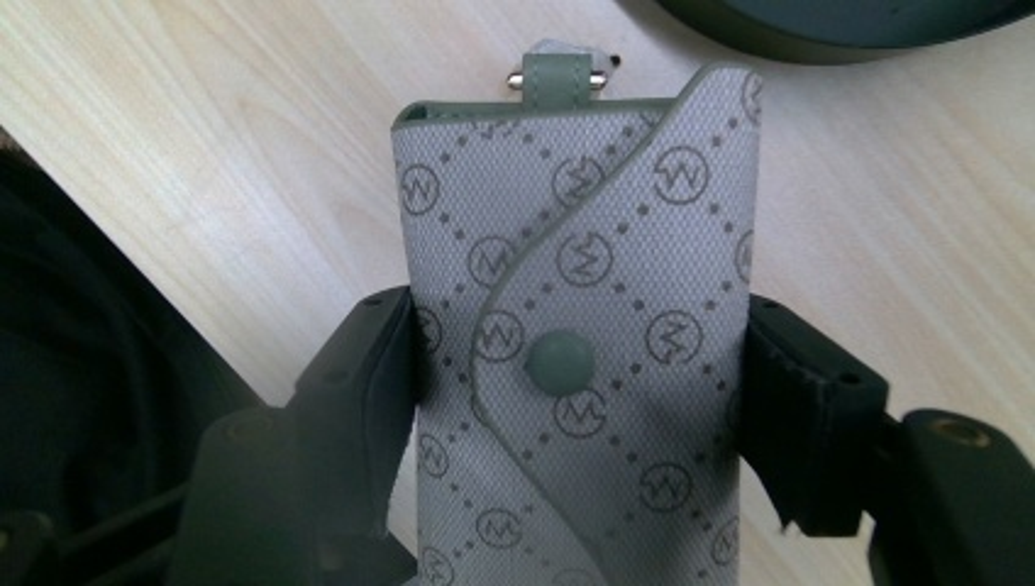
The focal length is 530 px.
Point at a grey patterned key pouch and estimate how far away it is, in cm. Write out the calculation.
Position in the image: (577, 198)
Edges: (418, 319), (745, 319)
Size in the image = 745 − 418 = 327 px
Real size ≈ 5.2 cm
Distance = focal length × real size ÷ size in the image = 530 × 5.2 ÷ 327 = 8.4 cm
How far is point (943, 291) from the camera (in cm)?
15.7
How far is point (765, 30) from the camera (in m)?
0.122
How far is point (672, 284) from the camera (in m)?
0.077
